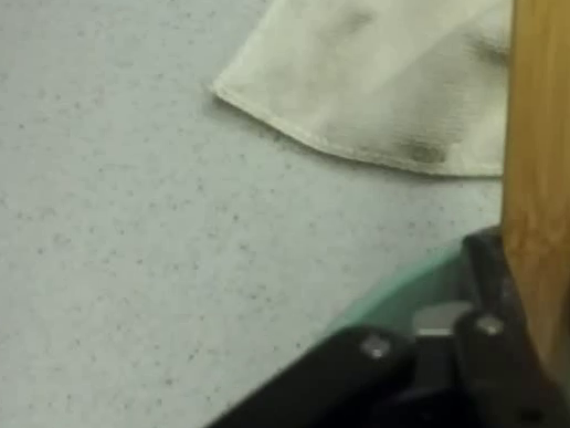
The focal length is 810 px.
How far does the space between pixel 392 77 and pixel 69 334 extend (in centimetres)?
15.8

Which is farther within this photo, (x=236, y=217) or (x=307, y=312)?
(x=236, y=217)

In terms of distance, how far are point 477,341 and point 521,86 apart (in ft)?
0.195

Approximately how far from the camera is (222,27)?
1.092ft

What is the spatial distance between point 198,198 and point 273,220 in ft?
0.111

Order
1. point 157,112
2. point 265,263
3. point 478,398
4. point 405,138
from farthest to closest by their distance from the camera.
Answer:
point 157,112, point 265,263, point 405,138, point 478,398

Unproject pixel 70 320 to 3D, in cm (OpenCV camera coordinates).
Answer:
(-8.2, 4.1, 32.7)

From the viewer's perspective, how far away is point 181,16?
1.126ft

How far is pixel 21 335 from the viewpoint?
334mm

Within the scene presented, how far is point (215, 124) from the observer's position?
0.322 metres

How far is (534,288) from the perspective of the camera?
0.162m

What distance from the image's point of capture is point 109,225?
330 millimetres

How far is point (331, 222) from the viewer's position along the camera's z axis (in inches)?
11.46

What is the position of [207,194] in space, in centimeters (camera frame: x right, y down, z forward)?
(-2.9, -0.8, 31.5)

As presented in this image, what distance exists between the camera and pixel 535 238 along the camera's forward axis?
16.0cm

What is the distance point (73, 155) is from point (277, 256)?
0.106 meters

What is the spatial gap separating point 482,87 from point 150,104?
0.457 ft

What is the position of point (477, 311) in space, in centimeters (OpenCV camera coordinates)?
(3.1, 1.6, 13.0)

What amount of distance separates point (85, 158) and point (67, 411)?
10.0 centimetres

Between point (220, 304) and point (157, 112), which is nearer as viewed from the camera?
point (220, 304)

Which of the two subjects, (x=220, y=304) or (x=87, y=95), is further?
(x=87, y=95)

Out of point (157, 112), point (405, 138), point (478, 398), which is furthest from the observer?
point (157, 112)

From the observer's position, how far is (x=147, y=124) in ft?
1.100
